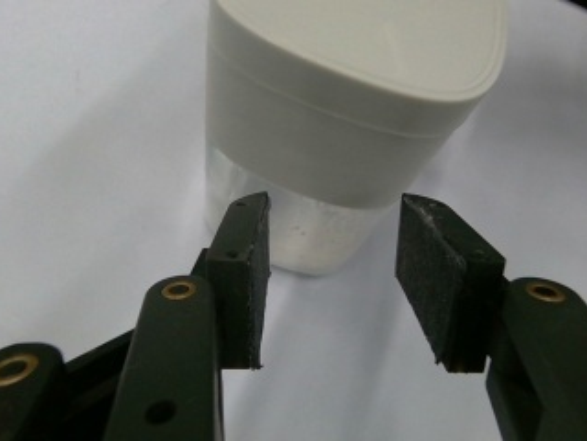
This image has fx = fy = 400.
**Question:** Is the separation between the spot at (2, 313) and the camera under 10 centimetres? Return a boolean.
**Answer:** false

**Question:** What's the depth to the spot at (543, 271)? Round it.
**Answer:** 21 centimetres

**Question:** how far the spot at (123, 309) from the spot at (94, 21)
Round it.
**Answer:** 17 centimetres

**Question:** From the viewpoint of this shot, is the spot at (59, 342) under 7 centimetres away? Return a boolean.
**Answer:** false

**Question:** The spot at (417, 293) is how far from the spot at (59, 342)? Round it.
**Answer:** 13 centimetres

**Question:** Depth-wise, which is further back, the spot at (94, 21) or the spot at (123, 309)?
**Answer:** the spot at (94, 21)

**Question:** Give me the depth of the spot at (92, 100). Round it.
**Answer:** 21 centimetres

